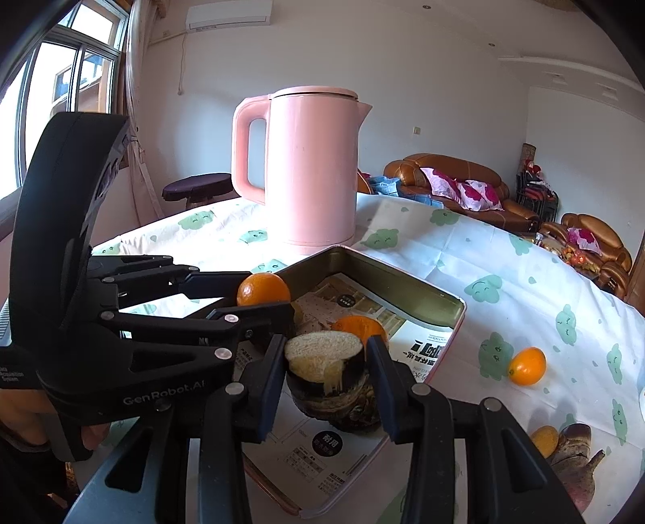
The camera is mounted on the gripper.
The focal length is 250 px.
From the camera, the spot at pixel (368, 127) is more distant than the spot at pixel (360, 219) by 71.7 inches.
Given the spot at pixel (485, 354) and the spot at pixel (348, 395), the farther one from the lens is the spot at pixel (485, 354).
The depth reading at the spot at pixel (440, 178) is 83.3 inches.
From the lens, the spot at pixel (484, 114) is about 94.3 inches away.
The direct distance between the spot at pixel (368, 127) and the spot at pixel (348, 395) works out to 107.6 inches.
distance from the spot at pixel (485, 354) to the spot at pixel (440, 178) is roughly 94.4 inches
